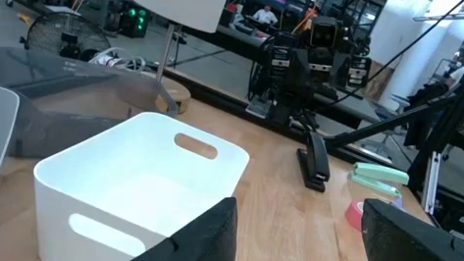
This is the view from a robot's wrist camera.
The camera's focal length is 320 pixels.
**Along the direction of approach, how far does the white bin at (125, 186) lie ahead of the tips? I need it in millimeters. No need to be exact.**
234 mm

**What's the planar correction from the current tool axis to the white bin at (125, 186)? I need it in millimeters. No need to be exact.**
Left: 177 mm and down: 107 mm

